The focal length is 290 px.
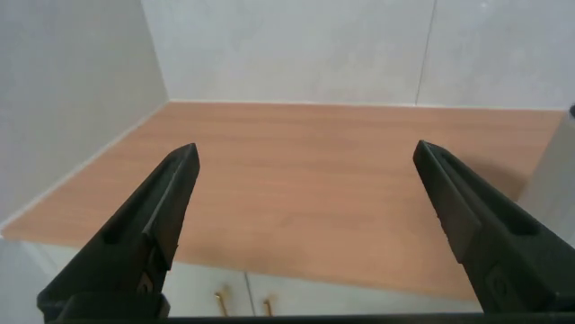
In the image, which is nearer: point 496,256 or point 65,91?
point 496,256

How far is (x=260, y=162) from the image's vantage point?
62.3 centimetres

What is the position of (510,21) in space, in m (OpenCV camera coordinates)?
(0.546, -0.347, 0.702)

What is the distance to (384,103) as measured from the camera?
86.5 cm

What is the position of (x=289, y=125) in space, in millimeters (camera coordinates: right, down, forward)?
(4, -100, 768)

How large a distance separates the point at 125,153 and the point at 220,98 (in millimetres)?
360

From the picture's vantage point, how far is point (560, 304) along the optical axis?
6.0cm

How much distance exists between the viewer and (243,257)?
41.7 cm

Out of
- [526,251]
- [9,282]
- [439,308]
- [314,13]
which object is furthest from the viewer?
[314,13]

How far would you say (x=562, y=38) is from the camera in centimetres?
70.7

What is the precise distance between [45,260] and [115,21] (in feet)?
1.94

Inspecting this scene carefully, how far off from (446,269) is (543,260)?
37.5cm

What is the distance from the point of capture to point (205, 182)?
1.875 ft

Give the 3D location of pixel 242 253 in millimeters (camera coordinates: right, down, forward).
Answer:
(-68, 132, 423)

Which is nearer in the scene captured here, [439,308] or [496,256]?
[496,256]

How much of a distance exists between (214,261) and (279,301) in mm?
121

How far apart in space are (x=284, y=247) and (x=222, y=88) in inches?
25.20

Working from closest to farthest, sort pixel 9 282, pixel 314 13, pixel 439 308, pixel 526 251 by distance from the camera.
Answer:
pixel 526 251, pixel 439 308, pixel 9 282, pixel 314 13

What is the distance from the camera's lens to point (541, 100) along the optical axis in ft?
2.60

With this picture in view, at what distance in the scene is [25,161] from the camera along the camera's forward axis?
541 millimetres

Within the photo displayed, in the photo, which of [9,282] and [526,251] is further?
[9,282]

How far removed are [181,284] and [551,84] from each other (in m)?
1.01

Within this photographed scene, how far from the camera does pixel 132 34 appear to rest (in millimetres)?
800
